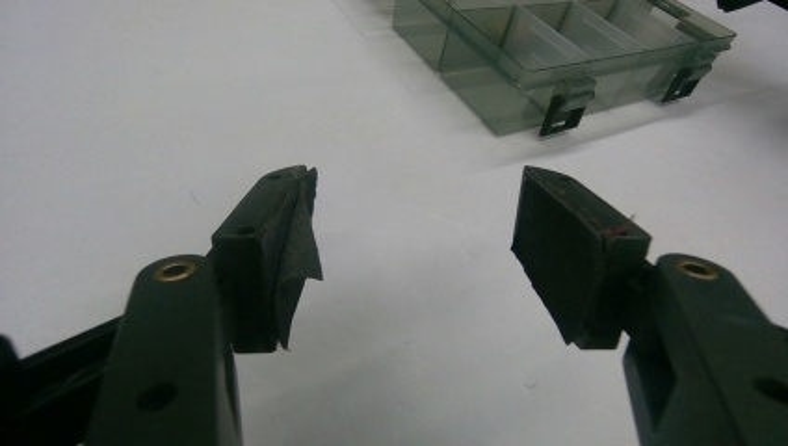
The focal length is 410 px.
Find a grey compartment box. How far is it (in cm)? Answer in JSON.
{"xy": [647, 51], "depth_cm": 22.7}
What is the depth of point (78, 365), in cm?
6.6
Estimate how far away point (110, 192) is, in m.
0.159
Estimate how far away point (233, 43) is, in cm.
23.9
